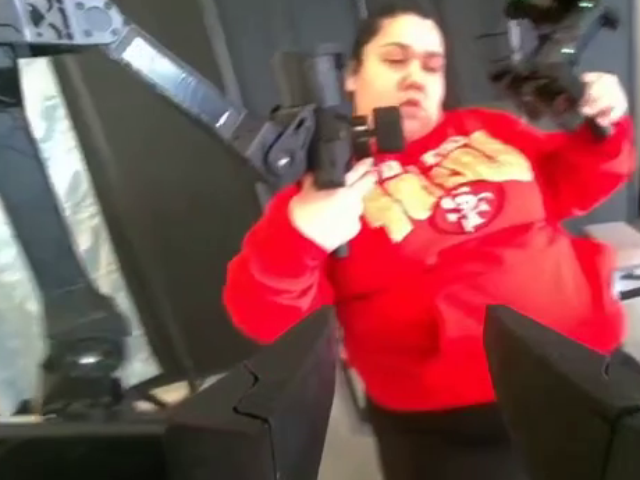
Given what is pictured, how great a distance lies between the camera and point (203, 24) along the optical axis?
1638 millimetres

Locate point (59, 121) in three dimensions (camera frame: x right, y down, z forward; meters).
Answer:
(-0.985, -0.451, 1.844)

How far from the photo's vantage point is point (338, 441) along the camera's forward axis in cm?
143.5

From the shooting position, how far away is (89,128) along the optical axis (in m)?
1.837

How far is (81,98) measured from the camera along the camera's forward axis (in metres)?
1.808

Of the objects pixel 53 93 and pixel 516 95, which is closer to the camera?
pixel 516 95

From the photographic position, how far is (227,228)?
1.899 meters

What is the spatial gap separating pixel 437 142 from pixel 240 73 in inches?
42.34

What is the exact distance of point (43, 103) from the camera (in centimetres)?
183.4

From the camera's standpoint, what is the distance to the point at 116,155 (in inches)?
73.08

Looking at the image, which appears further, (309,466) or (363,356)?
(363,356)

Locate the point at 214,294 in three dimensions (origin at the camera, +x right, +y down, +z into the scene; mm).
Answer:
(-441, 233, 2000)

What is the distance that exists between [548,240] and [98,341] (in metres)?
0.608

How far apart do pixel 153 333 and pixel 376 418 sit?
5.068 feet

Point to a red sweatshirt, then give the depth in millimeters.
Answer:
(462, 258), 654 millimeters

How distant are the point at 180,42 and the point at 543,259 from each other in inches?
59.45

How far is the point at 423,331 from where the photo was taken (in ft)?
2.149

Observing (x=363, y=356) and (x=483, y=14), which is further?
(x=483, y=14)
